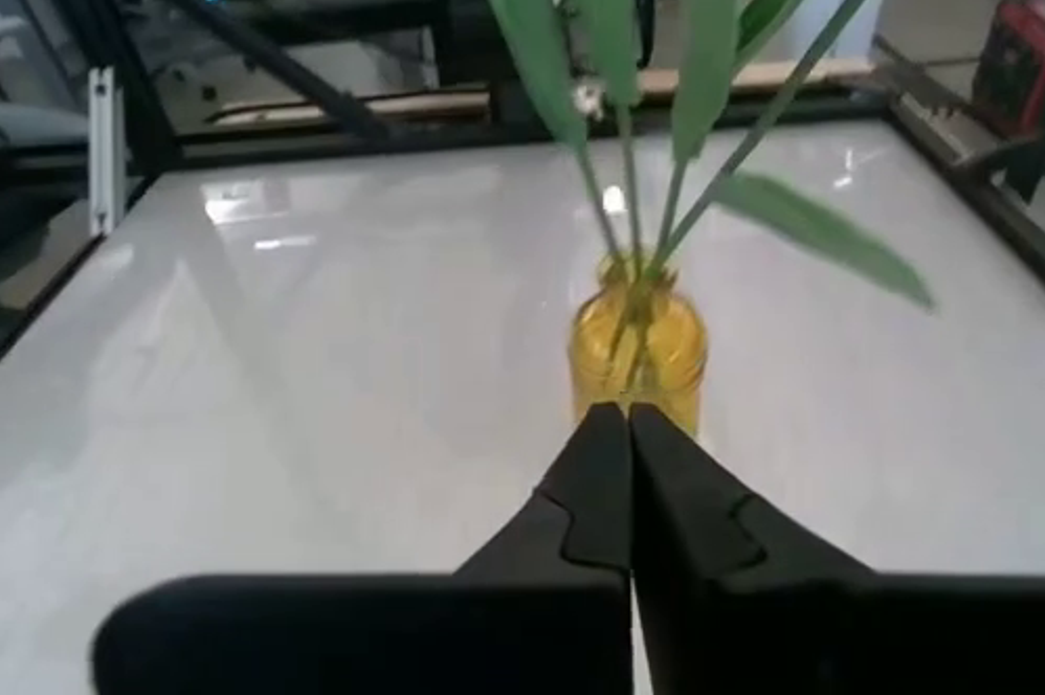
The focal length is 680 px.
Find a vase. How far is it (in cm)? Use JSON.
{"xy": [639, 317], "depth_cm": 28.7}
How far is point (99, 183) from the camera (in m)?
0.603
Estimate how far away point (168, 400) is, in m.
0.428
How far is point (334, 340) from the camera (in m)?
0.466
